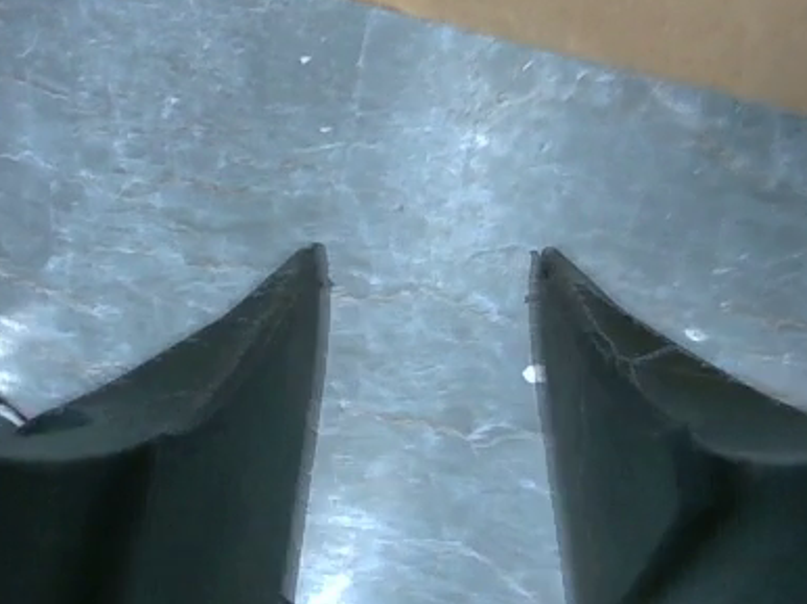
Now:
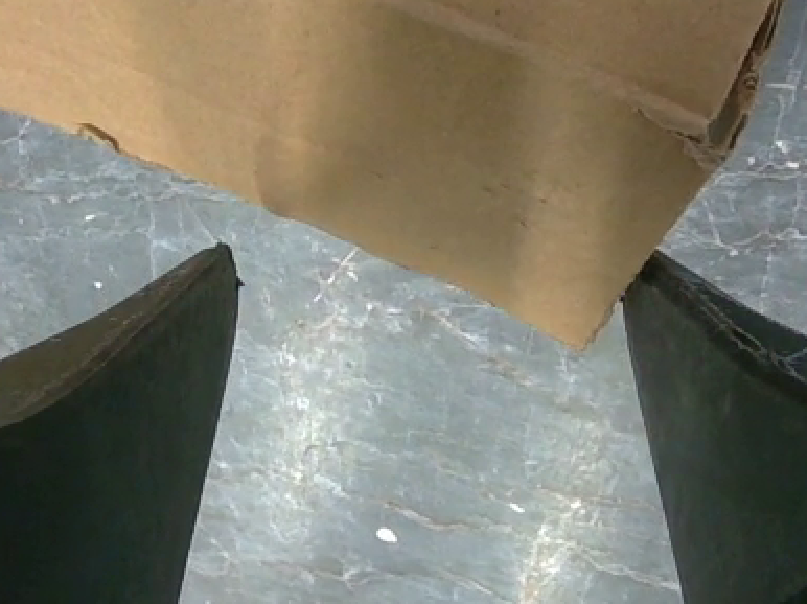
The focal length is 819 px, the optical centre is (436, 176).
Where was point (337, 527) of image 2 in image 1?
[481, 365]
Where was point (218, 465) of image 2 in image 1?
[369, 281]
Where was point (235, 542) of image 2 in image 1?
[359, 386]
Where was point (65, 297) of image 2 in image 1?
[267, 76]
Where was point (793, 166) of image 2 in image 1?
out of view
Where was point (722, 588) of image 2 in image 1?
on the gripper
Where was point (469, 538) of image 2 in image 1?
hidden
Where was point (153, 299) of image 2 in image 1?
on the gripper
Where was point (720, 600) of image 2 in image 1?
on the gripper
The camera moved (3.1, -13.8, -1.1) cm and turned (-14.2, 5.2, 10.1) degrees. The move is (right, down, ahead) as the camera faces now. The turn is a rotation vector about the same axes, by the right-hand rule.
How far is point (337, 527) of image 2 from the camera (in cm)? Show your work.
Match in image 1: (481, 365)
Lens distortion: small
With the camera's turn undone = (481, 365) rotated by (14.2, -5.2, -10.1) degrees = (420, 155)
Shift in y = 155 - 527 = -372 px
Pixels from centre = 155 - 176 = -21 px
Depth = (focal length × move down - pixels from centre × move ahead) / shift = (819 × (-13.8) - (-21) × (-1.1)) / (-372) = (-11302.2 - 23.1) / (-372) = -11325.3 / (-372) = 30.4 cm
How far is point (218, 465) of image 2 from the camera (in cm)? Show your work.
Match in image 1: (369, 281)
Lens distortion: small
With the camera's turn undone = (369, 281) rotated by (14.2, -5.2, -10.1) degrees = (295, 95)
Shift in y = 95 - 465 = -370 px
Pixels from centre = 95 - 176 = -81 px
Depth = (focal length × move down - pixels from centre × move ahead) / shift = (819 × (-13.8) - (-81) × (-1.1)) / (-370) = (-11302.2 - 89.1) / (-370) = -11391.3 / (-370) = 30.8 cm
